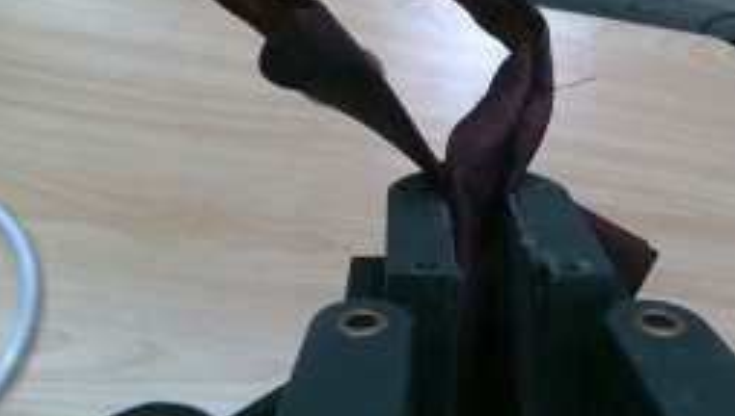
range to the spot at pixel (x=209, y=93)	32.7 centimetres.
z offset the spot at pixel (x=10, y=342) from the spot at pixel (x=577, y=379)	17.7 centimetres.
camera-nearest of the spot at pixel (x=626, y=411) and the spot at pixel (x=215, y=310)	The spot at pixel (x=626, y=411).
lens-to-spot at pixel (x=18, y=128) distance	30.9 centimetres.
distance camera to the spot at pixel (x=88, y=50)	33.9 centimetres.
